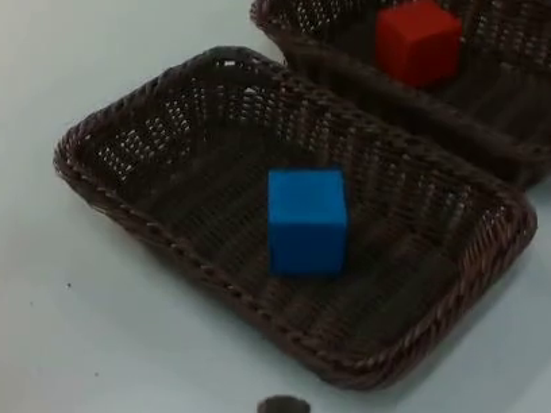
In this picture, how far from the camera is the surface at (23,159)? Roughly 25.6 inches.
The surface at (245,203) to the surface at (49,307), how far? Roughly 6.2 inches.
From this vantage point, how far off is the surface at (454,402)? Roughly 19.6 inches.
